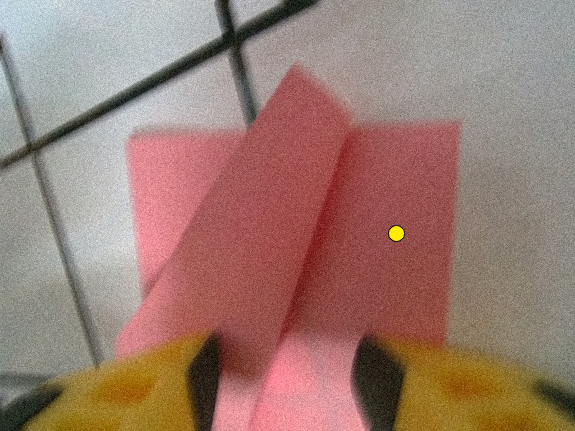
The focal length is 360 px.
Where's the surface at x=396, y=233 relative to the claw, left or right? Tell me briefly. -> Confirmed: right.
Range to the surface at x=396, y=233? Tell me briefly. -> About 0.082 metres.
